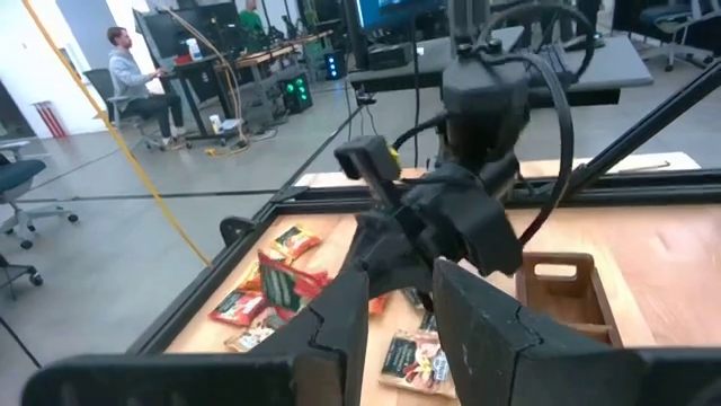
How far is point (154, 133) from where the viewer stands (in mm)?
4920

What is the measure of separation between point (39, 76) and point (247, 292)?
6719 millimetres

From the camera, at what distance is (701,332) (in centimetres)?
34.3

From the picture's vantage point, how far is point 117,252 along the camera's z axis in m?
2.50

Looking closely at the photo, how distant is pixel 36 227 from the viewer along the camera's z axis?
10.328 feet

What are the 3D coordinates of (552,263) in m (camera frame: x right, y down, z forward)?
(0.199, 0.060, 0.381)

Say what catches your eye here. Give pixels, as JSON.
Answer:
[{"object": "seated person", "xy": [133, 73]}]

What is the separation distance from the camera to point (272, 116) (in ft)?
15.48

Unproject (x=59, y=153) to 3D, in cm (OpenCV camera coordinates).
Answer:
(-419.5, -72.5, 497.2)

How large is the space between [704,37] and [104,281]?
528.1cm

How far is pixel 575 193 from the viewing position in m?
0.55

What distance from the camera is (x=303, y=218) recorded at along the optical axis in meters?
0.68

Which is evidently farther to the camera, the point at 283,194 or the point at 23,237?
the point at 23,237

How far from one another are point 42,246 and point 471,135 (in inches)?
142.10

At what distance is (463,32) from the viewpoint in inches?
13.82

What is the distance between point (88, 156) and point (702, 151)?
6.27 metres

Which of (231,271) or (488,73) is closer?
(488,73)
